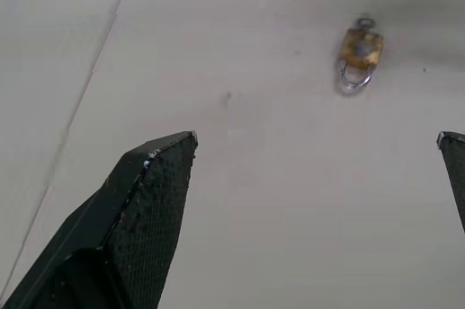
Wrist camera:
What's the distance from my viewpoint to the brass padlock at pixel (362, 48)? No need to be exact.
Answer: About 8 in.
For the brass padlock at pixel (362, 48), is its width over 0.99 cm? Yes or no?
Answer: Yes.
